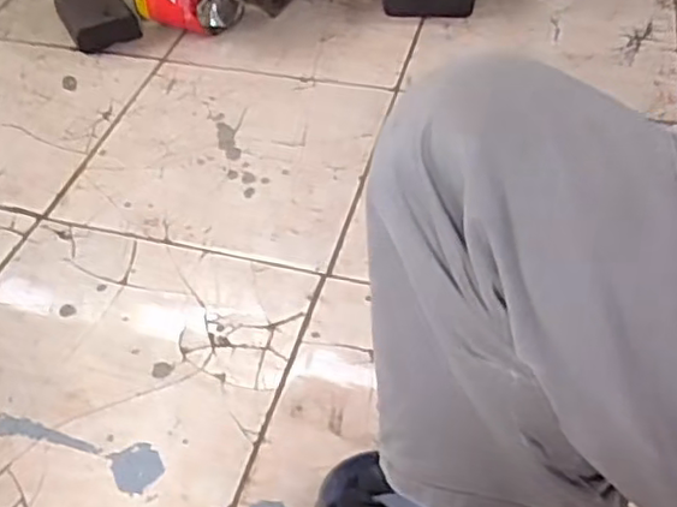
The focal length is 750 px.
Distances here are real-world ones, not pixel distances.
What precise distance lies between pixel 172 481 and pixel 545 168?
0.520 m

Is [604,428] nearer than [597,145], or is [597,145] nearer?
[597,145]

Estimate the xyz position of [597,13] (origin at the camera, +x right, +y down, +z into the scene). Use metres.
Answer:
(0.436, -0.414, 1.356)

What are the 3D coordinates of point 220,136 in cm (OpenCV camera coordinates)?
(-18.2, -17.8, 112.1)

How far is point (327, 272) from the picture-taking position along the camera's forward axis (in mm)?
941

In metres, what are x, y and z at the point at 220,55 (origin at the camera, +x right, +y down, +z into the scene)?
(-0.208, -0.344, 1.280)

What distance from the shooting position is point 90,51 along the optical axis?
129.0 centimetres

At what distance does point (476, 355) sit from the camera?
44.1 cm

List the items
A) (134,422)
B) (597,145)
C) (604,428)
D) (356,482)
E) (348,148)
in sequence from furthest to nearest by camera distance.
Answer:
(348,148), (134,422), (356,482), (604,428), (597,145)

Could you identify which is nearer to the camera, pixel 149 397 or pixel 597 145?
pixel 597 145

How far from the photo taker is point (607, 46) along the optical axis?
1.282m

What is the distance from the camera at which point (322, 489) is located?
0.711 meters

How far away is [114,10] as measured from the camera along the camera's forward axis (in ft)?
4.250

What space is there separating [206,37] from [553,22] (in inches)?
23.90

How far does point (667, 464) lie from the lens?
0.410m

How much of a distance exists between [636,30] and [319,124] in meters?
0.568

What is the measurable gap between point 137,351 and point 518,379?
1.681 feet

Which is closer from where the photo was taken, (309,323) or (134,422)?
(134,422)

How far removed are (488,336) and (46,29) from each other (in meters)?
1.189

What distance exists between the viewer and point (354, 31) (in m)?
1.342

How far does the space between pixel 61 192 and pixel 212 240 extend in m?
0.250

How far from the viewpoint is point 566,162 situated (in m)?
0.372

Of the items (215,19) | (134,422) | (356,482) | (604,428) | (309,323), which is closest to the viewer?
(604,428)
